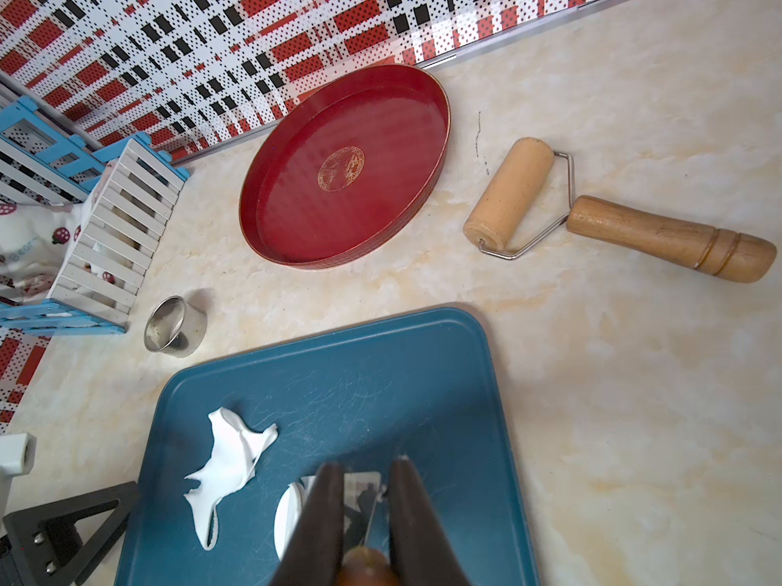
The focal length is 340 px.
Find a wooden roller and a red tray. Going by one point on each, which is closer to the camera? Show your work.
Wooden roller: pixel (733, 256), depth: about 21.7 cm
Red tray: pixel (344, 172), depth: about 44.9 cm
Depths: 21.7 < 44.9
Closer to the camera: wooden roller
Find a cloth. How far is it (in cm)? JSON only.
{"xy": [239, 447], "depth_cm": 32.6}
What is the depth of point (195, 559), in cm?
30.9
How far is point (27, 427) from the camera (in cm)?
52.2
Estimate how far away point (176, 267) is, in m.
0.533
